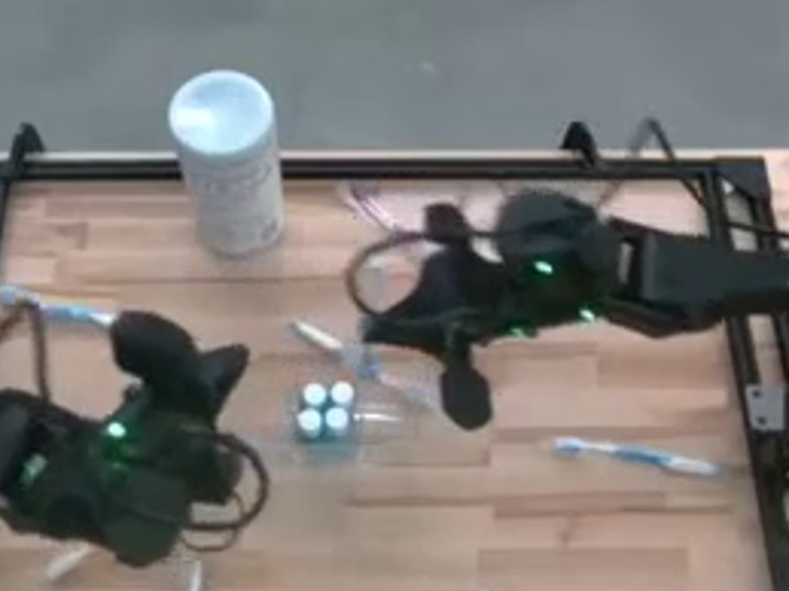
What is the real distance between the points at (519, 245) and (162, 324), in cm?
26.3
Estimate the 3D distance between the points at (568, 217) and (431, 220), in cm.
15.5
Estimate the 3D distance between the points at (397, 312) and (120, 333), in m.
0.250
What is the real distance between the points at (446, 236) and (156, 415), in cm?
28.4
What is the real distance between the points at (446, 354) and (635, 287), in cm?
16.0
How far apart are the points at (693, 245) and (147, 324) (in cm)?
41.1
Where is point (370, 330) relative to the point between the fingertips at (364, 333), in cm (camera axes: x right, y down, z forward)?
0.5, -0.3, -0.9
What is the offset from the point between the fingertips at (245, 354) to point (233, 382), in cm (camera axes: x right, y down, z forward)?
-0.9, 2.1, -1.4
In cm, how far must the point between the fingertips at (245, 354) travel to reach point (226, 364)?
3.5
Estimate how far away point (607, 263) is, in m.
0.730
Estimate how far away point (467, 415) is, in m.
0.776
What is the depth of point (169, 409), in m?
0.715
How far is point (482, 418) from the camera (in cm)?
78.8
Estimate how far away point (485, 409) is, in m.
0.784
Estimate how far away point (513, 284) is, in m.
0.779
